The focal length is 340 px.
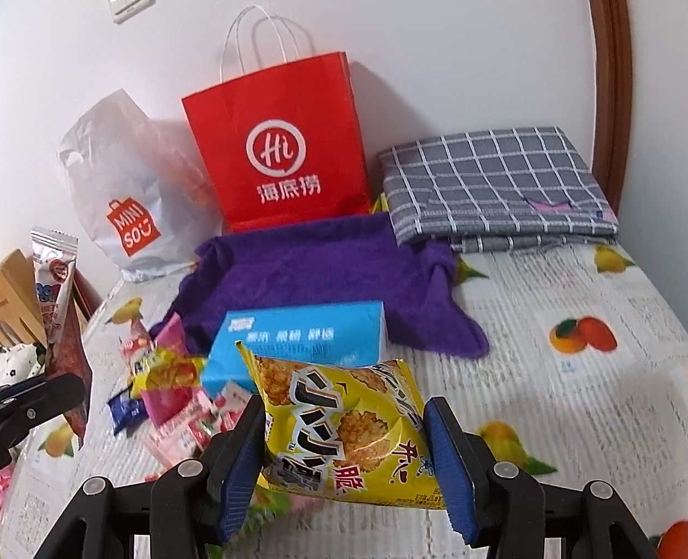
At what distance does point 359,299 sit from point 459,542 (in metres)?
0.272

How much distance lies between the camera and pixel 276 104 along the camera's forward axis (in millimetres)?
403

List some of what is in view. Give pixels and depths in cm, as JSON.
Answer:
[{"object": "yellow packet", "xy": [342, 432], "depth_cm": 9.3}, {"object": "blue box", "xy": [298, 341], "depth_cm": 27.1}]

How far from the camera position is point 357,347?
0.840 feet

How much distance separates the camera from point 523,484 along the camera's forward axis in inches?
2.36

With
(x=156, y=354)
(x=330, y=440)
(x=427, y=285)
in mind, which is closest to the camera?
(x=330, y=440)

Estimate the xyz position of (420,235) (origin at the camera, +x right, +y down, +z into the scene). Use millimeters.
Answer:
(92, -54, 401)

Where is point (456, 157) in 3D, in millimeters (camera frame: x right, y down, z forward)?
(178, -199, 501)

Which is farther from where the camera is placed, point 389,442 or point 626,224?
point 626,224

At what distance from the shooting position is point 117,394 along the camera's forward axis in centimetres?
31.8

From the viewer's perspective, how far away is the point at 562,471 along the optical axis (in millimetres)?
187

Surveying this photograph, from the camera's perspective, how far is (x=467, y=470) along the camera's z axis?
2.68 inches

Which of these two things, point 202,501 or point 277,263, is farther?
point 277,263

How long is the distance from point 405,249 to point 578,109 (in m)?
0.444

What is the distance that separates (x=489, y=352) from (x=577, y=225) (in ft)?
0.795

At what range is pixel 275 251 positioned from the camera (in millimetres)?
505

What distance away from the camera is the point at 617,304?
0.983 feet

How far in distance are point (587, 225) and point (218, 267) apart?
53.5cm
